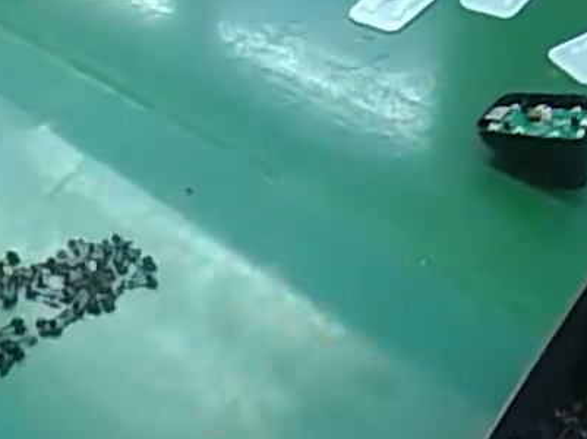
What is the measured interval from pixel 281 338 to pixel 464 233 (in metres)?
0.155

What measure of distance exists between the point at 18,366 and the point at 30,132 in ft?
0.554

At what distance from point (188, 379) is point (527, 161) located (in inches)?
8.68

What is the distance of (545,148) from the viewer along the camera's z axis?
1.565 feet

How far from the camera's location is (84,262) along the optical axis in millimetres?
469

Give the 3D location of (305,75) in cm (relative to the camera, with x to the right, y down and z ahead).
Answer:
(0.9, -10.7, 66.5)

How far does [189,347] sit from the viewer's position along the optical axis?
1.417 ft

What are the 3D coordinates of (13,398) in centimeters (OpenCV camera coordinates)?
(-13.3, 8.5, 42.5)

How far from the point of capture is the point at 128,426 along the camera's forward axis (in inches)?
15.96

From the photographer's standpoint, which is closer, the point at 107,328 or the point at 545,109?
the point at 107,328

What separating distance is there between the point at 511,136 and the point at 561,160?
3.0 centimetres

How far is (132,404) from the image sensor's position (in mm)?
413

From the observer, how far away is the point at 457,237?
531 mm

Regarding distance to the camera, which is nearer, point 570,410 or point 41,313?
point 570,410

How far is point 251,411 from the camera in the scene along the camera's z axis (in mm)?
400

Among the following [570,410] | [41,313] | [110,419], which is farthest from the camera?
[41,313]

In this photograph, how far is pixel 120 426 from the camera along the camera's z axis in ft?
1.332

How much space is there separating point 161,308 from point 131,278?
24 millimetres

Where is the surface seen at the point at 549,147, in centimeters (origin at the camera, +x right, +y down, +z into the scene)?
(13.7, -3.9, 47.5)

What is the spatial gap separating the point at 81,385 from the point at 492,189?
25.2 centimetres

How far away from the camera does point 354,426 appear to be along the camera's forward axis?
0.385 m

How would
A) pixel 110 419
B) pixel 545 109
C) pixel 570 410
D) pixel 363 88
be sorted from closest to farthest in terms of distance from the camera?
pixel 570 410 → pixel 110 419 → pixel 545 109 → pixel 363 88

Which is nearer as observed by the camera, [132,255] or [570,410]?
[570,410]
